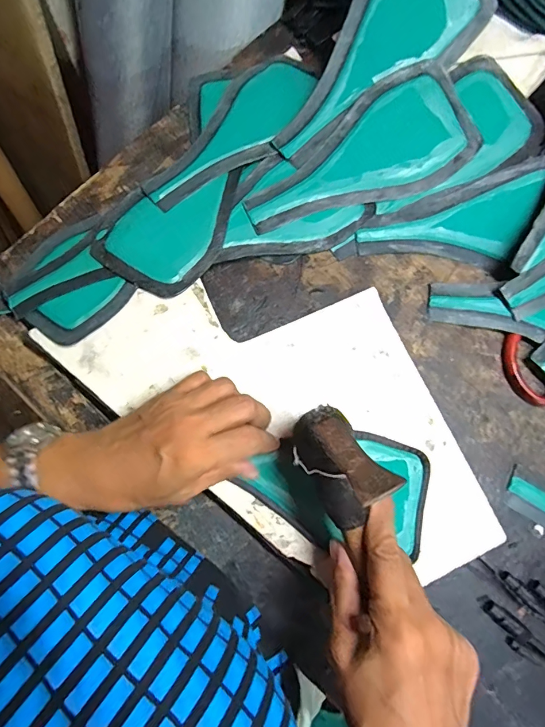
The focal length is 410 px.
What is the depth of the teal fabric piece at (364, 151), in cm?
38.0
